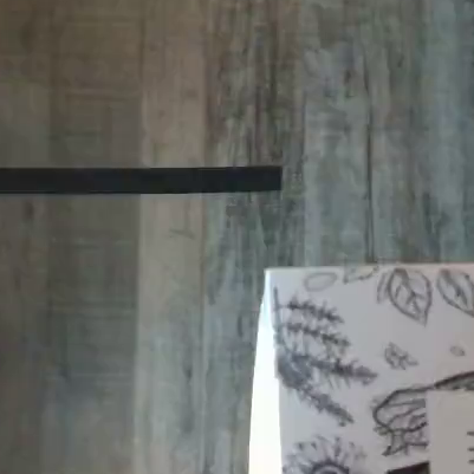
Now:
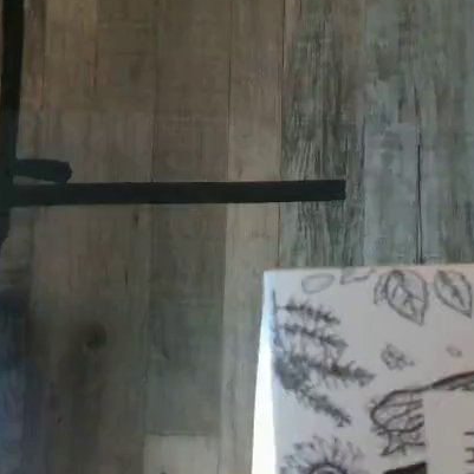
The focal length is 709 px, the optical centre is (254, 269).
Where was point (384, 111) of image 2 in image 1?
[328, 85]
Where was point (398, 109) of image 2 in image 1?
[345, 82]
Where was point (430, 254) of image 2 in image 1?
[383, 254]
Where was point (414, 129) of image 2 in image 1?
[363, 106]
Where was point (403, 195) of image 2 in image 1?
[350, 185]
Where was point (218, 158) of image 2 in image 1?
[129, 141]
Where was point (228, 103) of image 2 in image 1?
[142, 73]
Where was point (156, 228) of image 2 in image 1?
[55, 224]
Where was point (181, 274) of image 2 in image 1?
[85, 280]
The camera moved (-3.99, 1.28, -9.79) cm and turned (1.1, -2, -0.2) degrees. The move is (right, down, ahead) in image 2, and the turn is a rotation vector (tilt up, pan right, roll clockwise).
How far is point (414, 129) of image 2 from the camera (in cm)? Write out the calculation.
Match in image 1: (363, 106)
Lens distortion: small
Corrected for the turn = (363, 106) rotated by (-1.1, 2, 0.2) degrees = (389, 120)
Parallax in x = 389 − 414 = -25 px
Pixels from centre = 389 − 254 = 135 px
Depth = (focal length × move right − pixels from centre × move ahead) / parallax = (709 × (-3.99) − 135 × (-9.79)) / (-25) = (-2828.91 − (-1321.65)) / (-25) = -1507.26 / (-25) = 60.3 cm
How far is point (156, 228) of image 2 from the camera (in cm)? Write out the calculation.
Match in image 1: (55, 224)
Lens distortion: small
Corrected for the turn = (55, 224) rotated by (-1.1, 2, 0.2) degrees = (82, 237)
Parallax in x = 82 − 156 = -74 px
Pixels from centre = 82 − 254 = -172 px
Depth = (focal length × move right − pixels from centre × move ahead) / parallax = (709 × (-3.99) − (-172) × (-9.79)) / (-74) = (-2828.91 − 1683.88) / (-74) = -4512.79 / (-74) = 61.0 cm
